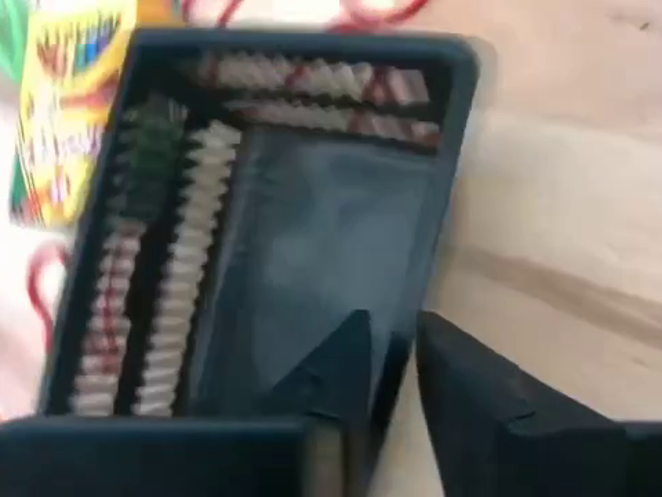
depth of the spot at pixel (6, 80)
a: 59 centimeters
b: 129 centimeters
c: 27 centimeters
c: 27 centimeters
How far off is the spot at pixel (6, 80) from the spot at pixel (228, 384)?
a: 23 centimeters
b: 41 centimeters
a: 23 centimeters
The spot at pixel (25, 322) is how far from the spot at pixel (618, 25)?
a: 16 centimeters
b: 29 centimeters
c: 53 centimeters
b: 29 centimeters
Determine whether the spot at pixel (228, 384) or the spot at pixel (618, 25) is closer to the camera.
a: the spot at pixel (228, 384)
b: the spot at pixel (618, 25)
b: the spot at pixel (618, 25)
How do the spot at pixel (447, 434) and the spot at pixel (25, 322) compare, which is closer to the camera?
a: the spot at pixel (447, 434)
b: the spot at pixel (25, 322)
a: the spot at pixel (447, 434)
